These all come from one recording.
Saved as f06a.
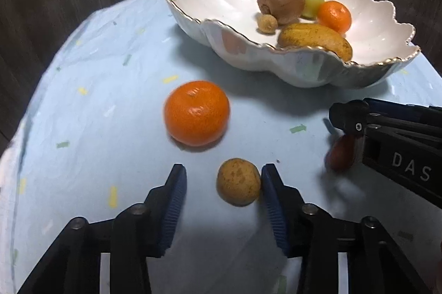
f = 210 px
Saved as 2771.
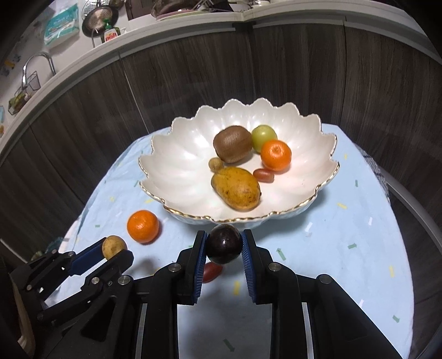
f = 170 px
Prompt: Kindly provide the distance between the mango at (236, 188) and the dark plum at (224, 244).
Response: About 10.0 centimeters apart.

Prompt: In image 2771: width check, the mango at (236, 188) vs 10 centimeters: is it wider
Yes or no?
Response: no

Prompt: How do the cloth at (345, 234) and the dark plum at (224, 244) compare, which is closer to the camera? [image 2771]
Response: The dark plum is closer to the camera.

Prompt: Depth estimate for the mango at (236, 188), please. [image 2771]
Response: Depth: 19.8 centimeters.

